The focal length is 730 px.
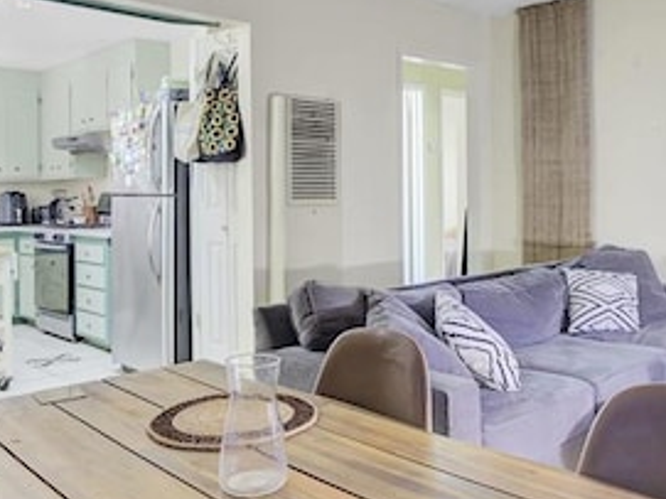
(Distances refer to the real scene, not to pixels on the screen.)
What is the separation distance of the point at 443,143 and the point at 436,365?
14.7ft

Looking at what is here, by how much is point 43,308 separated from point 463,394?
4.80 m

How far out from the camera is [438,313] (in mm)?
3014

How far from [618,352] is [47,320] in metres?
4.68

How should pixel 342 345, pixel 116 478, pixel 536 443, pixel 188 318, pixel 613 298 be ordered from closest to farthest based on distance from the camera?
pixel 116 478 → pixel 342 345 → pixel 536 443 → pixel 613 298 → pixel 188 318

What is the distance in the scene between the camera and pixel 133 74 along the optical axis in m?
5.59

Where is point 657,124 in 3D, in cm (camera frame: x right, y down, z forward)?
(203, -78, 430)

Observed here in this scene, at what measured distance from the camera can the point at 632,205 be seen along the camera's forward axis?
175 inches

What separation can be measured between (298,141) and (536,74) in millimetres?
1876

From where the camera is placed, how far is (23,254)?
658 cm

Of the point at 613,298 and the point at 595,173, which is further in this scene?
the point at 595,173

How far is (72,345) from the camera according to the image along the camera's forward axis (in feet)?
19.3

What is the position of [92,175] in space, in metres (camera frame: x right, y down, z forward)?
(-2.10, -0.68, 6.72)

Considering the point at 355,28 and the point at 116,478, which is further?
the point at 355,28

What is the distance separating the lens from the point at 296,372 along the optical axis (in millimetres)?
2806

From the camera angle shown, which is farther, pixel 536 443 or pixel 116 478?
pixel 536 443

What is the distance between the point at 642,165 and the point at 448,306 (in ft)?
6.99

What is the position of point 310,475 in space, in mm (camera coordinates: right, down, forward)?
(-30, 368, 1247)

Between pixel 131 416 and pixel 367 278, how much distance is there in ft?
9.87

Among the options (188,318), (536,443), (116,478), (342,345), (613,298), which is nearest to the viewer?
(116,478)

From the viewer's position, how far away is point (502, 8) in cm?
493

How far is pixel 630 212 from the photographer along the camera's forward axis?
14.7 ft

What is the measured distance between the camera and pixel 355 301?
2955 mm
